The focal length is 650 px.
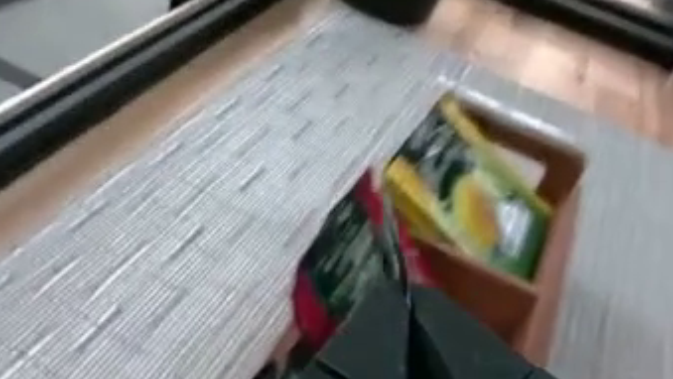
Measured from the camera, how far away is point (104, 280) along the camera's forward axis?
0.25m

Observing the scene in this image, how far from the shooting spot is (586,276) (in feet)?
1.06

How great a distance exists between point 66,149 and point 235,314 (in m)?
0.12

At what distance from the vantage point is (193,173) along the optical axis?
1.031 ft

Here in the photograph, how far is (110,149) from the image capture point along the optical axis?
1.033 ft

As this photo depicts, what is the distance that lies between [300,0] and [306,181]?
0.701 ft

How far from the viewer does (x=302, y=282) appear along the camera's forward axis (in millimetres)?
185

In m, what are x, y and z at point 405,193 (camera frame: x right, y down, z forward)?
(0.026, 0.002, 0.238)

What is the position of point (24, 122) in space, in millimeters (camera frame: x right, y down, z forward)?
(-144, -31, 301)

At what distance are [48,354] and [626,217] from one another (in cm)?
31.1

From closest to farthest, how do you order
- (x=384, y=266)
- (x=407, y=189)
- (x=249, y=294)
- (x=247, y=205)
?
(x=384, y=266)
(x=407, y=189)
(x=249, y=294)
(x=247, y=205)

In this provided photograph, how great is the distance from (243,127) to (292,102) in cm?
4.4

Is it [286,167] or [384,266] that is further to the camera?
[286,167]

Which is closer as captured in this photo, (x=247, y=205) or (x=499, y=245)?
(x=499, y=245)

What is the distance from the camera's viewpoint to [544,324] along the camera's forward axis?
22.4cm

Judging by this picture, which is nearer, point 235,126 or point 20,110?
point 20,110

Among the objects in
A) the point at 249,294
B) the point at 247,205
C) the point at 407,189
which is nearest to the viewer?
the point at 407,189

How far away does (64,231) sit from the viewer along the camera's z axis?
0.881 feet

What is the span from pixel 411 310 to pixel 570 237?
0.643ft

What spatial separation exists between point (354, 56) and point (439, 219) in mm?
230

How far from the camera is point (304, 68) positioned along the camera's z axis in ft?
1.37

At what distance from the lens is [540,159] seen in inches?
11.32

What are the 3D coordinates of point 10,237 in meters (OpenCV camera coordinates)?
(-0.130, 0.019, 0.260)
